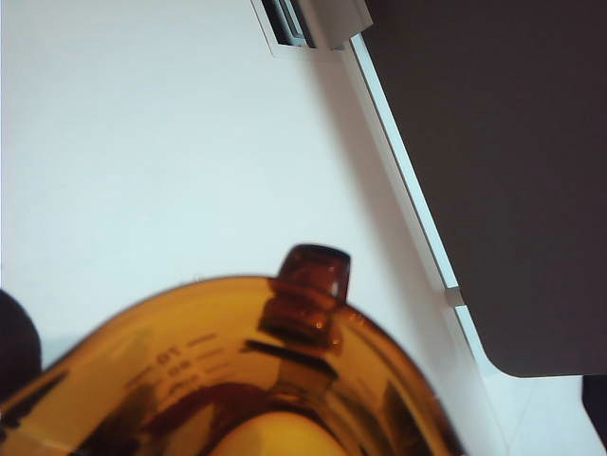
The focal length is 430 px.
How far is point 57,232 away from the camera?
228 mm

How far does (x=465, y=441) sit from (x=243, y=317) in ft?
1.571

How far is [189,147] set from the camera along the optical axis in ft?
1.003

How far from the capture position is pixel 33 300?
0.693ft

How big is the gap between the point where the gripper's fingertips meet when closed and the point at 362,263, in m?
0.329

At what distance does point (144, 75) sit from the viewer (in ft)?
0.970

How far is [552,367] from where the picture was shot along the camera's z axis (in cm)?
45.2

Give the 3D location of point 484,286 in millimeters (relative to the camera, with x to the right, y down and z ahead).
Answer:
(194, 66, 479)

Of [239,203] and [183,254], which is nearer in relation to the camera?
[183,254]

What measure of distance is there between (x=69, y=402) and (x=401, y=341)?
0.398m

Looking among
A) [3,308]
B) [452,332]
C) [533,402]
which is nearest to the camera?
[3,308]

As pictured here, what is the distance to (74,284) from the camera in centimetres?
22.7

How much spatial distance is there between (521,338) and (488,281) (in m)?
0.068

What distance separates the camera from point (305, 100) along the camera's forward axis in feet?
1.395

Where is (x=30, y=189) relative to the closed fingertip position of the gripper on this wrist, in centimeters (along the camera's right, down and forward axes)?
(-13.5, -5.6, 12.9)

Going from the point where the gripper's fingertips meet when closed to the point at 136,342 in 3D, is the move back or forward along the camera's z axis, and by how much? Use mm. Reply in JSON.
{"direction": "back", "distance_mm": 27}

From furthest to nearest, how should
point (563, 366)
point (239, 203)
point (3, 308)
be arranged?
point (563, 366)
point (239, 203)
point (3, 308)

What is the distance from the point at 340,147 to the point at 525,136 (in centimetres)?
17.6

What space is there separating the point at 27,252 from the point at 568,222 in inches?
16.86

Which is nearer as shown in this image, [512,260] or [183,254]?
[183,254]

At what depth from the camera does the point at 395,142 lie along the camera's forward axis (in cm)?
53.1

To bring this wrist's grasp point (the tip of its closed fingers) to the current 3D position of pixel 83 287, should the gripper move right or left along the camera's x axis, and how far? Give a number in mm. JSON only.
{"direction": "left", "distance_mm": 110}

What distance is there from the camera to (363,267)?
1.367ft

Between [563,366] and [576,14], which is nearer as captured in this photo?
[576,14]

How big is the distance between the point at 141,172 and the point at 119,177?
1.5 cm

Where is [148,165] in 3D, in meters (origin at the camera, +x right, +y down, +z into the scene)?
(-0.103, -0.039, 0.278)

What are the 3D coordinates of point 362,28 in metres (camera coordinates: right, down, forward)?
(0.058, -0.212, 0.463)
